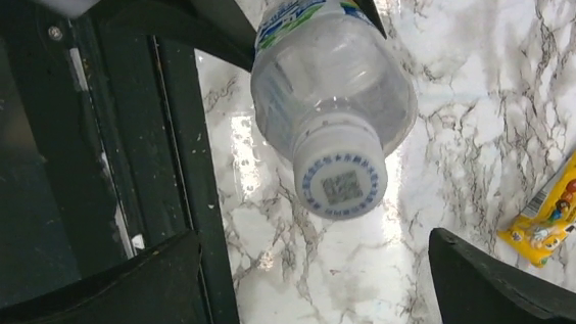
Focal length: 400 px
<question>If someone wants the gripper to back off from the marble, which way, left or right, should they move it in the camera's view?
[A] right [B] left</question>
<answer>[B]</answer>
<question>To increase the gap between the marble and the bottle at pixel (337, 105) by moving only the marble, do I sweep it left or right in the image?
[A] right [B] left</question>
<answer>[A]</answer>
